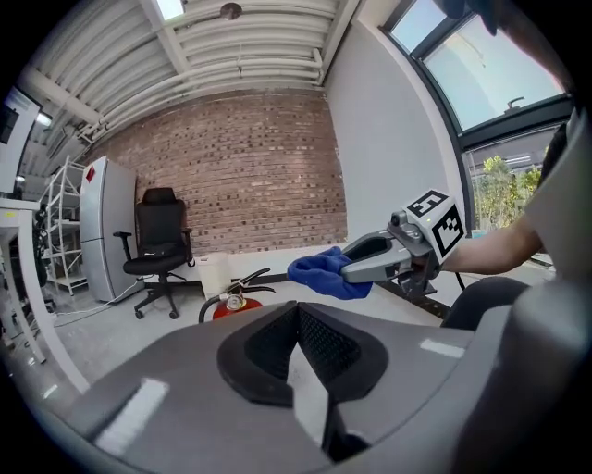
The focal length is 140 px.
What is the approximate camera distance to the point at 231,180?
1.378 meters

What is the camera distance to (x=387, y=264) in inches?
6.25

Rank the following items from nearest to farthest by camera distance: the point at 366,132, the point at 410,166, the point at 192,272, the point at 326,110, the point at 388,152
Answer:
the point at 410,166 < the point at 388,152 < the point at 366,132 < the point at 192,272 < the point at 326,110

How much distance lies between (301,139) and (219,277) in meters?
1.693

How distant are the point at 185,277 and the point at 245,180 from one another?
3.984ft

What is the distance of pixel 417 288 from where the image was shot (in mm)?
170

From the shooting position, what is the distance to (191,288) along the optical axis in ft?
4.088

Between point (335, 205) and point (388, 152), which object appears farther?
point (335, 205)

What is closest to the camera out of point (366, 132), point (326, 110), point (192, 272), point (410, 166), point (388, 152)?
point (410, 166)

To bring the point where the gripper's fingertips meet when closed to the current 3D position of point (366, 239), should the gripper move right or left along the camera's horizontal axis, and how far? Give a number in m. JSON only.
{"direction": "right", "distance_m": 0.115}

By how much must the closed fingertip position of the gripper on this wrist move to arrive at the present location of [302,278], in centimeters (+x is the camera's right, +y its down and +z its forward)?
(0.1, -0.1, 5.2)

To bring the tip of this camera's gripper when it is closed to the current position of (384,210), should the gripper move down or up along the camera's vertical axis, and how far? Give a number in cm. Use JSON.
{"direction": "up", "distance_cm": 25.3}

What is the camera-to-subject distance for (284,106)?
1.414 meters

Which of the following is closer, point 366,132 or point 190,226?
point 366,132

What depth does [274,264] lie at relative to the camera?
146.2 centimetres

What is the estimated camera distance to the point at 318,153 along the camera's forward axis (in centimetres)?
151.3

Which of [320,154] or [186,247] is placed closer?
[186,247]

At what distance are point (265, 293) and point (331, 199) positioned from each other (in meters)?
1.232

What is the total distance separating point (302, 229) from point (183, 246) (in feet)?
4.036

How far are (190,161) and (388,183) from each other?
202.7 centimetres

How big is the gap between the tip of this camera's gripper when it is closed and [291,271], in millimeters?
53

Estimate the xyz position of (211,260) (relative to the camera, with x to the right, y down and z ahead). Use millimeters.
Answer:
(-647, 200, 976)

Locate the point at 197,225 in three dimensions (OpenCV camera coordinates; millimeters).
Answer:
(-1064, -103, 1341)

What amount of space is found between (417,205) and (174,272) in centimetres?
181.1

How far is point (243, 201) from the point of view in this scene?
1411mm

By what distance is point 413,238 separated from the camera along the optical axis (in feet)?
0.507

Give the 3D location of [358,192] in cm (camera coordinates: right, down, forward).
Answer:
(65.5, -44.2, 133.1)
